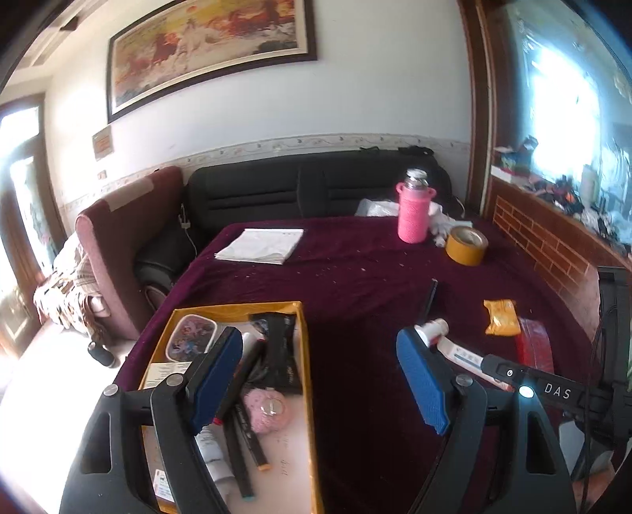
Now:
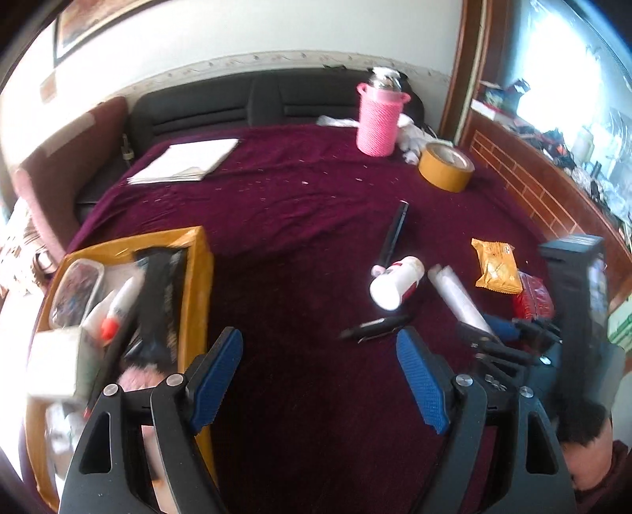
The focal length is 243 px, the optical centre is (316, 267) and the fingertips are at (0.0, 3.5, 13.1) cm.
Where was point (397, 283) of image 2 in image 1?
[427, 332]
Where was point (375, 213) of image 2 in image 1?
[415, 291]
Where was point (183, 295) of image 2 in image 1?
[298, 344]
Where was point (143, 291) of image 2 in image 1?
[265, 341]
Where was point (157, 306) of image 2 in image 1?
[278, 351]
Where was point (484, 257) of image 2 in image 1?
[491, 312]
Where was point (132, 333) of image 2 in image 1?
[252, 367]
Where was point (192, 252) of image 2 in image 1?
[298, 318]
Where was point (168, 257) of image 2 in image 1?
[283, 320]
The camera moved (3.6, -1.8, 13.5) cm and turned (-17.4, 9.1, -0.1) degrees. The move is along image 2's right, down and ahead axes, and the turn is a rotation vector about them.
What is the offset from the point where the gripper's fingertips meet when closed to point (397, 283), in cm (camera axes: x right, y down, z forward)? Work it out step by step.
In image 1: (427, 332)
Lens distortion: too large to triangulate
Depth by eye ≈ 21.1 cm
Right of the camera ≈ 7.3 cm
Down from the camera ≈ 1.4 cm
From the fingertips = (right, down, depth) - fingertips = (7.3, 1.4, 21.1) - (0.0, 3.5, 13.1) = (7.3, -2.1, 8.0) cm
Would closing now pinch that exact spot? no
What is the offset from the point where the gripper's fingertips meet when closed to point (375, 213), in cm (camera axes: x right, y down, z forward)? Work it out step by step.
In image 1: (415, 291)
Lens distortion: small
Without the rotation = (415, 291) rotated by (17.4, -9.1, 0.1) degrees = (373, 217)
Parallax in y = 217 - 213 = 4 px, too small to triangulate
Depth by eye ≈ 32.0 cm
Right of the camera ≈ 8.1 cm
Down from the camera ≈ -7.4 cm
From the fingertips = (right, down, depth) - fingertips = (8.1, -7.4, 32.0) - (0.0, 3.5, 13.1) = (8.1, -10.9, 18.9) cm
Would closing now pinch that exact spot? no
